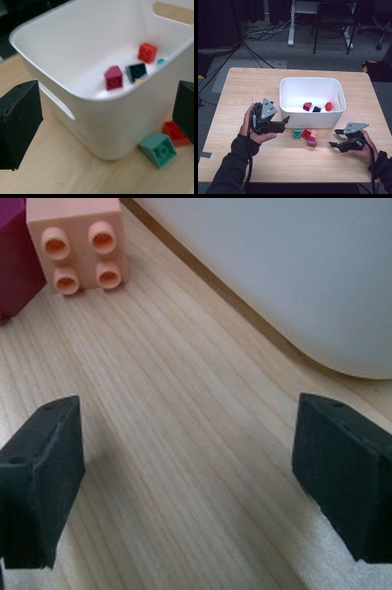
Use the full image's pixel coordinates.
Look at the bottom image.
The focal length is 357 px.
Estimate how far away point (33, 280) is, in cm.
13.8
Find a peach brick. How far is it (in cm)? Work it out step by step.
Pixel: (75, 239)
Edges: (34, 248), (123, 239)
Size in the image = √((123 - 34)² + (248 - 239)²) = 89 px
Real size ≈ 3.1 cm
Distance = focal length · real size / size in the image = 357 · 3.1 / 89 = 12.4 cm
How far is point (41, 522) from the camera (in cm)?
6.2
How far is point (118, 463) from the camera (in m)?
0.107
